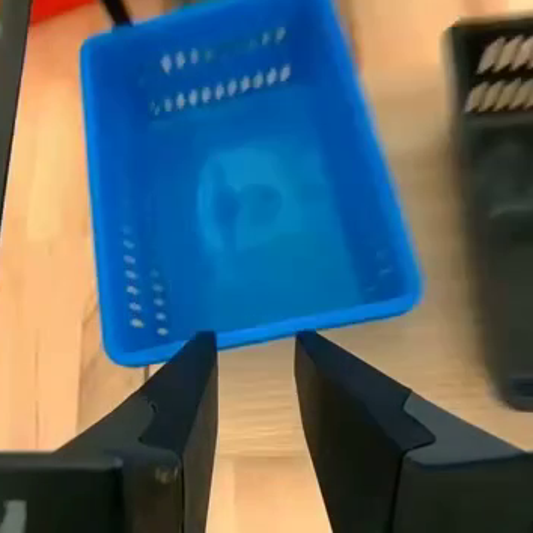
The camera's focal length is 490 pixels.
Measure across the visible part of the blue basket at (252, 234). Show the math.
True size ≈ 11.5 cm
Opposite edges: (93, 197), (377, 142)
Size in pixels = sqrt((377 - 93)^2 + (197 - 142)^2) = 289 px
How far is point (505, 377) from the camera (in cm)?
16.0
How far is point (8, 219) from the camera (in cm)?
33.7
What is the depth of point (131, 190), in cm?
24.0
